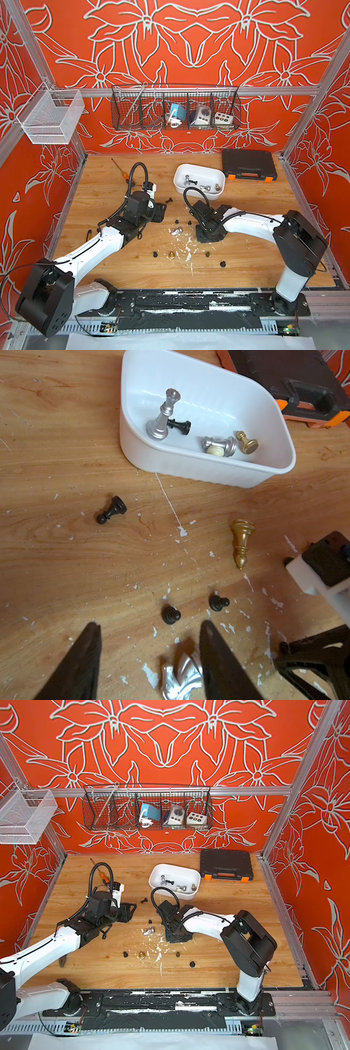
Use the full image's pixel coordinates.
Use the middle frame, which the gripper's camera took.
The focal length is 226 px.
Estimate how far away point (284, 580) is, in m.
0.295
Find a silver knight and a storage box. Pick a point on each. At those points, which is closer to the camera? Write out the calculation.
Silver knight: at (182, 675), depth: about 19.9 cm
Storage box: at (199, 472), depth: about 28.5 cm
Depths: 19.9 < 28.5
Answer: silver knight
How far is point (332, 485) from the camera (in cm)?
42.3
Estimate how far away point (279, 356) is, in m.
0.440
